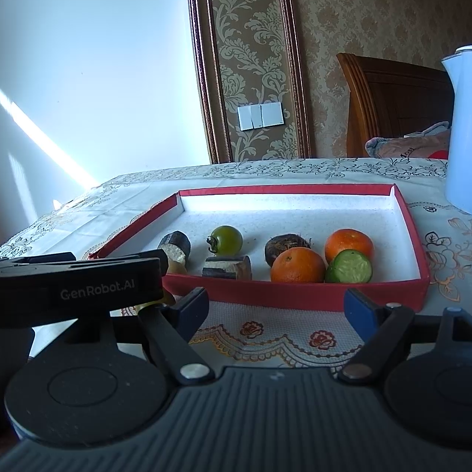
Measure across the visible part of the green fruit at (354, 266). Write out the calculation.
Real size: about 3.3 cm
Edges: (328, 266), (371, 266)
Size in the image = 371 - 328 = 43 px
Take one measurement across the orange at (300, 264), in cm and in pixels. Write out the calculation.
Real size: about 4.0 cm
Edges: (272, 264), (324, 264)
Size in the image = 324 - 272 = 52 px
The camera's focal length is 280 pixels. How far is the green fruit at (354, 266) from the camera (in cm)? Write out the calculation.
Distance from the camera = focal length * real size / size in the image = 280 * 3.3 / 43 = 21.5 cm
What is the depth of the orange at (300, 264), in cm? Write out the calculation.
Distance from the camera = focal length * real size / size in the image = 280 * 4.0 / 52 = 21.5 cm
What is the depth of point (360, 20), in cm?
105.8
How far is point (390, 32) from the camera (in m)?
1.153
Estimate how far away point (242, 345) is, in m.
0.181
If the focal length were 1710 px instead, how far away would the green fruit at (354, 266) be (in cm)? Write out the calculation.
Distance from the camera = focal length * real size / size in the image = 1710 * 3.3 / 43 = 131.2 cm
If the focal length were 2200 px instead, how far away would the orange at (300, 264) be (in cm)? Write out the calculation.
Distance from the camera = focal length * real size / size in the image = 2200 * 4.0 / 52 = 169.2 cm
